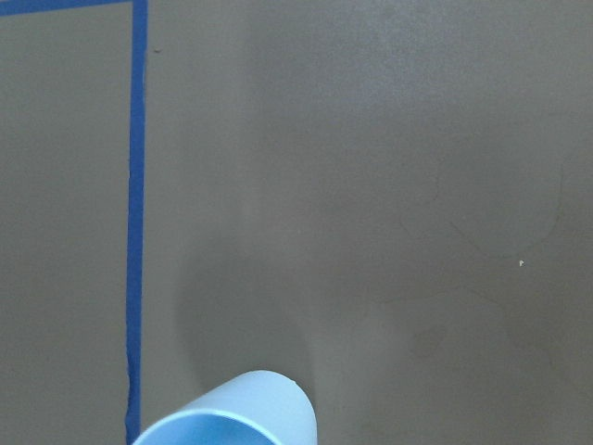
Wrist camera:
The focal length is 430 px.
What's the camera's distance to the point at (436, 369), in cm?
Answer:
22.3
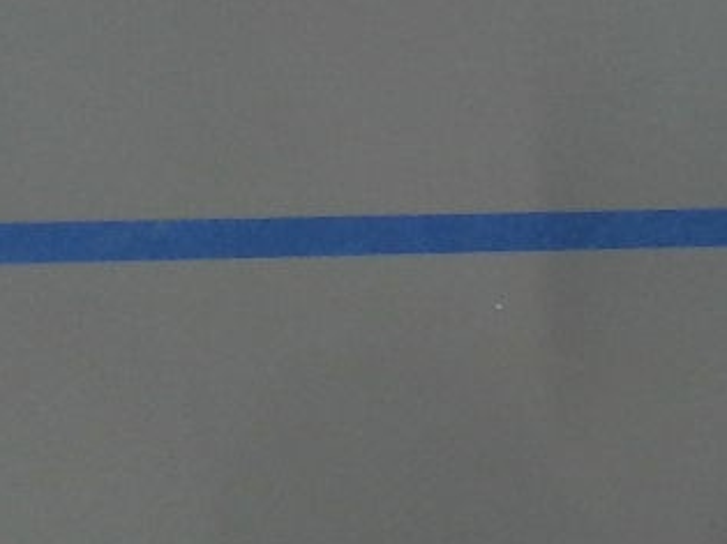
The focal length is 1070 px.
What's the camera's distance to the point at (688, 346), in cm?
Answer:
27.0
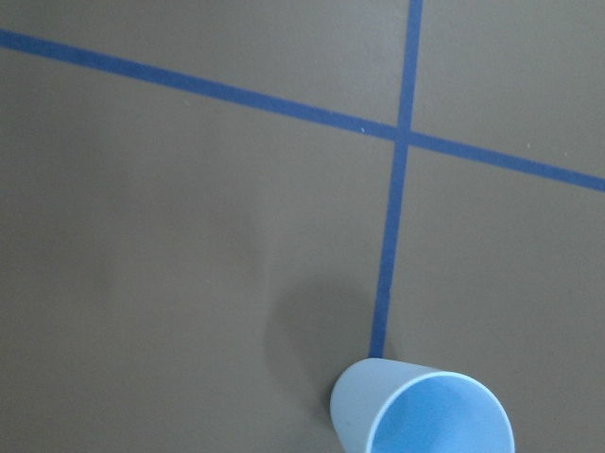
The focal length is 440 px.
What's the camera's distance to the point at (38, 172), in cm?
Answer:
24.5
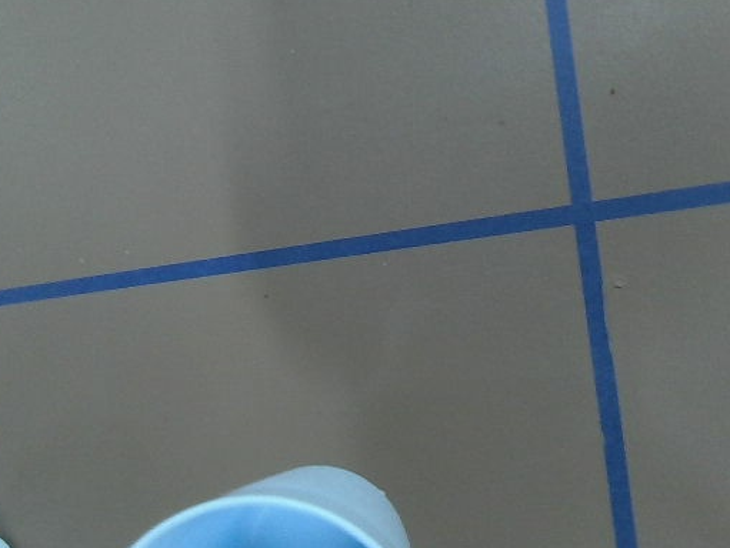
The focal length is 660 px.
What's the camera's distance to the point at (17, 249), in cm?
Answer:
41.9
